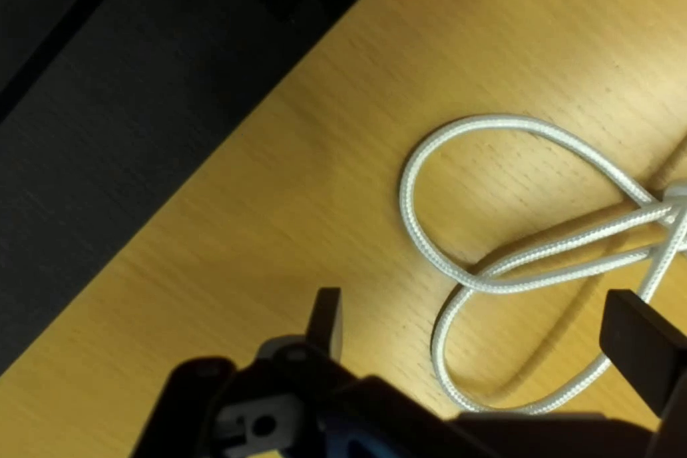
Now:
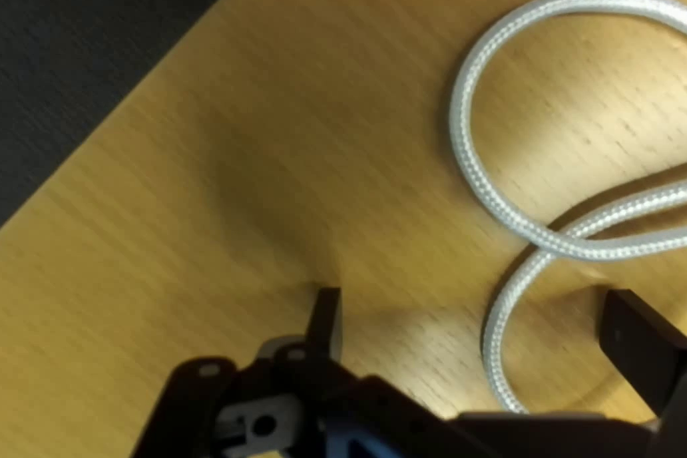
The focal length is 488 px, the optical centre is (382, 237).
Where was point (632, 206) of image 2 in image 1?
[530, 253]
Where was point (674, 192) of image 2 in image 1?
[559, 243]
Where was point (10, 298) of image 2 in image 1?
[95, 334]
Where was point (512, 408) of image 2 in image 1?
[455, 395]
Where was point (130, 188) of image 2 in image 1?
[180, 254]
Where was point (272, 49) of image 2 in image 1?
[276, 158]
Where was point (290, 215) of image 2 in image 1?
[293, 268]
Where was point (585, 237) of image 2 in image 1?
[496, 277]
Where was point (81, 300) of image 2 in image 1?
[147, 333]
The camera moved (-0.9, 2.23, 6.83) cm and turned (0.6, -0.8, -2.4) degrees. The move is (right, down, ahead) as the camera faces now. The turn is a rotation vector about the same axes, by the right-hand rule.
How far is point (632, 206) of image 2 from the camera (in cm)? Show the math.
Same point in image 1: (530, 253)
Lens distortion: small
Corrected for the turn = (530, 253) rotated by (-0.6, 0.8, 2.4) degrees = (537, 265)
Parallax in x = 537 - 632 = -95 px
Pixels from centre = 537 - 382 = 155 px
Depth = (focal length · move right - pixels from centre · move ahead) / parallax = (488 · (-0.9) - 155 · 6.83) / (-95) = (-439.2 - 1058.65) / (-95) = -1497.85 / (-95) = 15.8 cm
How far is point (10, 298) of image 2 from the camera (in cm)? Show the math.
Same point in image 1: (95, 334)
Lens distortion: small
Corrected for the turn = (95, 334) rotated by (-0.6, 0.8, 2.4) degrees = (100, 327)
Parallax in x = 100 - 10 = 90 px
Pixels from centre = 100 - 382 = -282 px
Depth = (focal length · move right - pixels from centre · move ahead) / parallax = (488 · (-0.9) - (-282) · 6.83) / 90 = (-439.2 - (-1926.06)) / 90 = 1486.86 / 90 = 16.5 cm
